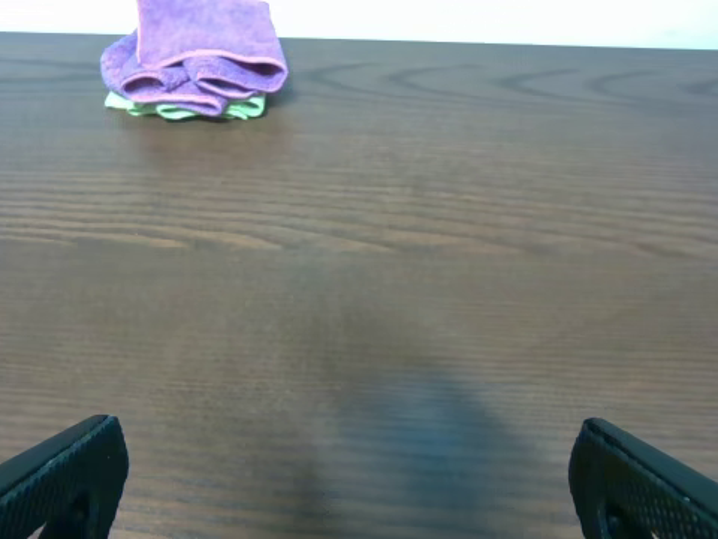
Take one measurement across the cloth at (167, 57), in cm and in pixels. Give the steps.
Real size ≈ 16.1 cm
Endpoints: (102, 57), (283, 57)
Apparent size = 283 − 102 = 181 px
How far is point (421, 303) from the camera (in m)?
0.290
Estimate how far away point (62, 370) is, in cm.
25.2
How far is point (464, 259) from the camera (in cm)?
31.6
